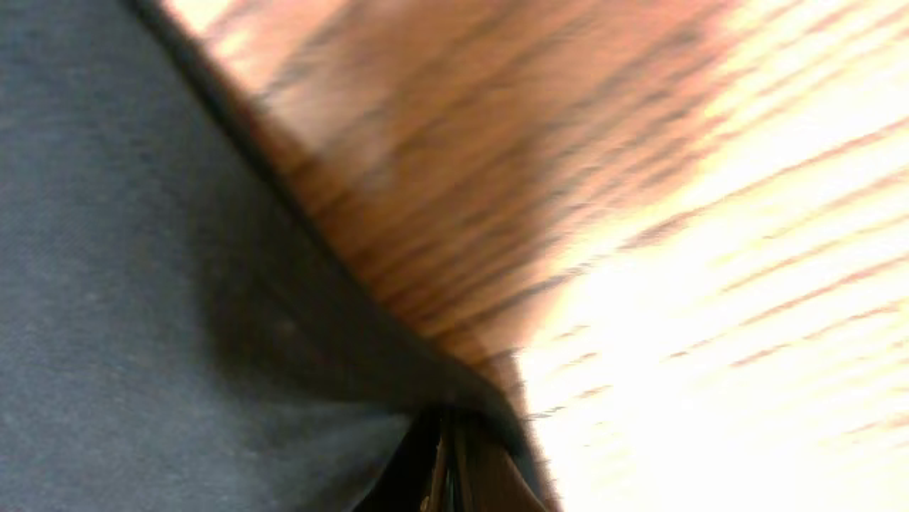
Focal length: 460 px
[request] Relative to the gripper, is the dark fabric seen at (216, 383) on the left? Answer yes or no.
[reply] yes
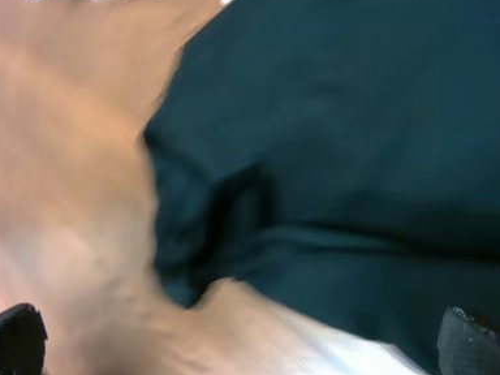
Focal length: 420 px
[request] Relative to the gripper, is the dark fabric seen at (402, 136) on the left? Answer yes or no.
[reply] no
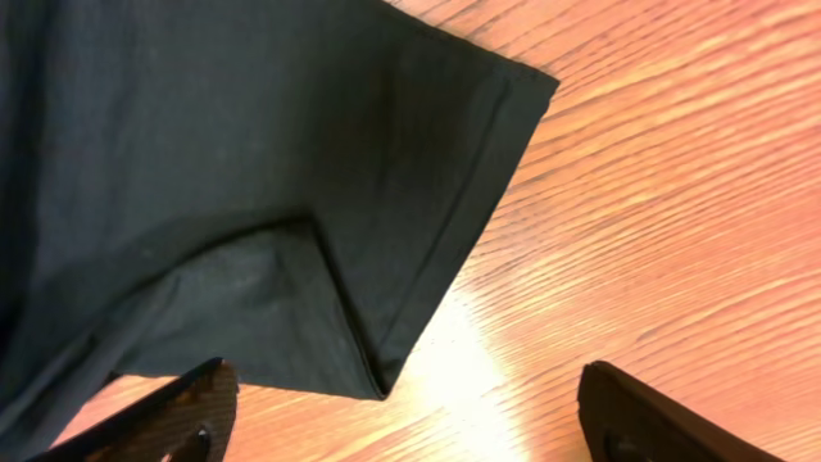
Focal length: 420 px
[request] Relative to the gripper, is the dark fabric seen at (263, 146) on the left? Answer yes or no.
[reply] yes
